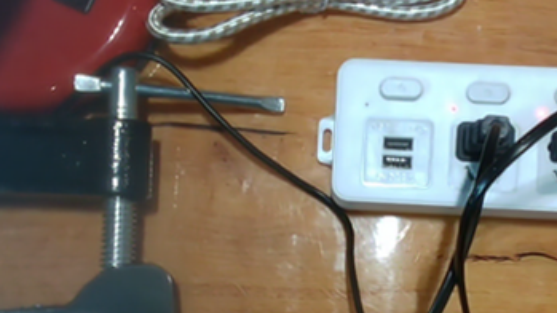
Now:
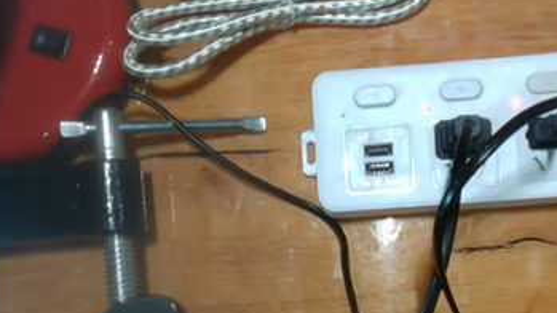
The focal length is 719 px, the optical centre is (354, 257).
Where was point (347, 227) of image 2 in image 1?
[355, 220]
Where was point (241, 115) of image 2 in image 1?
[260, 94]
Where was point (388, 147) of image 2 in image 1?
[408, 142]
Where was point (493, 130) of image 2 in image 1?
[518, 135]
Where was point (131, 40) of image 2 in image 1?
[159, 2]
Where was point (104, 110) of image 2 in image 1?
[122, 69]
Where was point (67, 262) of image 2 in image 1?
[62, 222]
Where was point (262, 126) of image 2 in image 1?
[280, 108]
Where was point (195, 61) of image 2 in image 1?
[222, 31]
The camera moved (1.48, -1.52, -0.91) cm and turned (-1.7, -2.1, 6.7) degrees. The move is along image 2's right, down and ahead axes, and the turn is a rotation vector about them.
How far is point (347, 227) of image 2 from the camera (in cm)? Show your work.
Match in image 1: (355, 220)
Lens distortion: small
With the camera's turn undone = (355, 220) rotated by (1.7, 2.1, -6.7) degrees = (376, 197)
Disparity in y = 197 - 227 = -30 px
Pixels from centre = 197 - 257 = -60 px
Depth = (focal length × move down - pixels from centre × move ahead) / disparity = (719 × (-1.52) - (-60) × (-0.91)) / (-30) = (-1092.88 - 54.6) / (-30) = -1147.48 / (-30) = 38.2 cm
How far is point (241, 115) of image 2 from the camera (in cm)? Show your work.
Match in image 1: (260, 94)
Lens distortion: small
With the camera's turn undone = (260, 94) rotated by (1.7, 2.1, -6.7) degrees = (266, 83)
Disparity in y = 83 - 115 = -32 px
Pixels from centre = 83 - 257 = -174 px
Depth = (focal length × move down - pixels from centre × move ahead) / disparity = (719 × (-1.52) - (-174) × (-0.91)) / (-32) = (-1092.88 - 158.34) / (-32) = -1251.22 / (-32) = 39.1 cm
